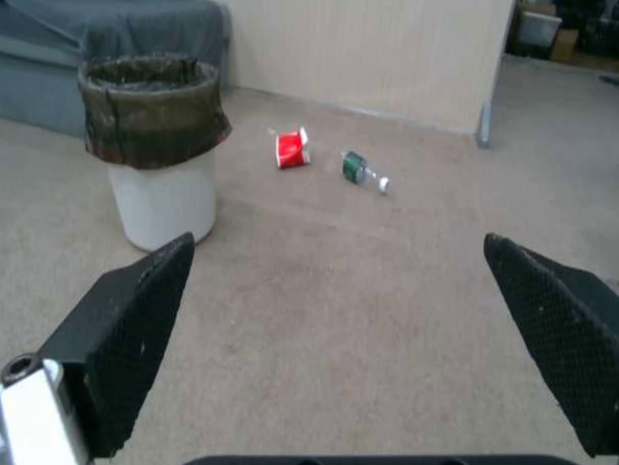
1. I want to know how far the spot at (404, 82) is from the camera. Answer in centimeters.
148.3 centimeters.
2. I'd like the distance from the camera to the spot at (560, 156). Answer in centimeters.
I'd say 134.8 centimeters.
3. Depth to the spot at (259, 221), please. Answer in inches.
About 31.8 inches.
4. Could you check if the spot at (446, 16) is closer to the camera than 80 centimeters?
no
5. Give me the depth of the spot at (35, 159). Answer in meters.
I'd say 0.947 meters.
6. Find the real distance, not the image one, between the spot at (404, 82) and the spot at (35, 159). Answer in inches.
approx 53.7 inches
